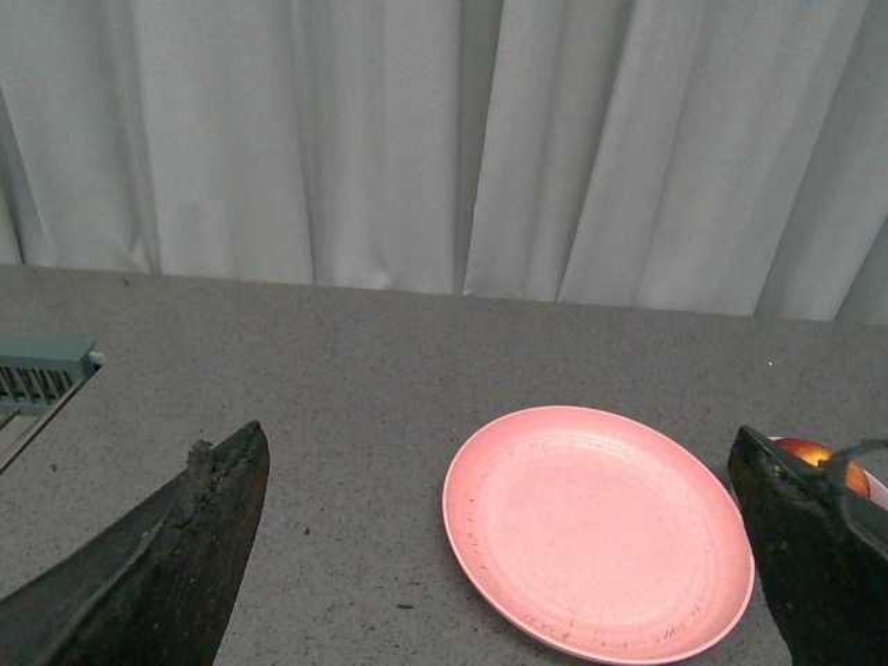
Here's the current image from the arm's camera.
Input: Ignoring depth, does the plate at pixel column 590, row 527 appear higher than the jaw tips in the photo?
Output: no
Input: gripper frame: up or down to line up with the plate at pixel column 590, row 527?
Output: down
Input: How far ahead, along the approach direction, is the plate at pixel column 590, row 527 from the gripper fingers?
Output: 218 mm
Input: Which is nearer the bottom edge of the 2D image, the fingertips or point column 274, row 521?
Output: point column 274, row 521
